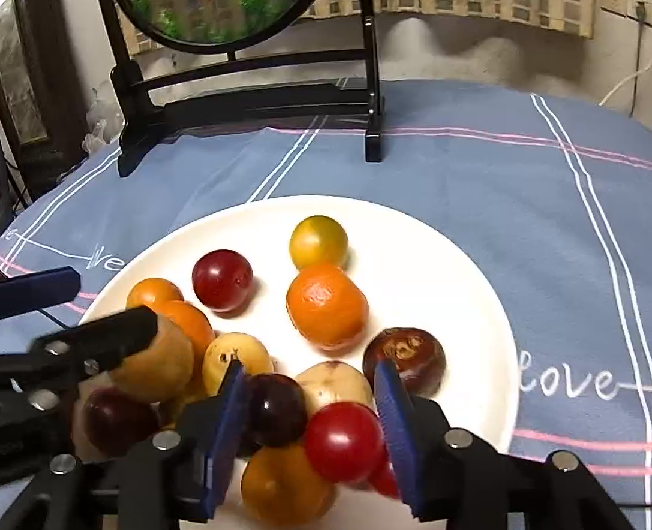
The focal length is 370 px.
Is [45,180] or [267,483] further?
[45,180]

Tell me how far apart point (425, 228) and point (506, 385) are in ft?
0.367

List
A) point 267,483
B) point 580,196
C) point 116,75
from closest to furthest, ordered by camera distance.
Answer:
point 267,483
point 580,196
point 116,75

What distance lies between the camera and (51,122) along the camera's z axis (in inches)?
44.03

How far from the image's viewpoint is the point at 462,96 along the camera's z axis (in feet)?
1.511

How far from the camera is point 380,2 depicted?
0.763 meters

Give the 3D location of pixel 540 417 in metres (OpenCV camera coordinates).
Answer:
(0.112, 0.078, 0.156)

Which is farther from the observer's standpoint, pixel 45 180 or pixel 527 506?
pixel 45 180

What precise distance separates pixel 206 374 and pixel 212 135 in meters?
0.389

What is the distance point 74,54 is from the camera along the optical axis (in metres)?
1.117

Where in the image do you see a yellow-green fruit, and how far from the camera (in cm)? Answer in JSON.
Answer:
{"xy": [318, 243], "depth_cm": 22.3}

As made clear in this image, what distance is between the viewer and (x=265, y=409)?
0.432 feet

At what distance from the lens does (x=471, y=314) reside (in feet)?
0.615

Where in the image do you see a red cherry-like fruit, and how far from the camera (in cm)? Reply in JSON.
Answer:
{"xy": [343, 443], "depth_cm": 12.2}

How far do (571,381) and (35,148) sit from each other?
6.321 feet

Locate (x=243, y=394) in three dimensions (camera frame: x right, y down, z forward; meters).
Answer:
(-0.026, 0.041, 0.110)

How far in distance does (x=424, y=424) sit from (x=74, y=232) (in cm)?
42.2

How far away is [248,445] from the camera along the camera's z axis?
14.4 centimetres

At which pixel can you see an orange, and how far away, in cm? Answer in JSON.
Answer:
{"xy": [327, 306], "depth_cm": 18.0}

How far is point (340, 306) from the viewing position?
0.591 feet
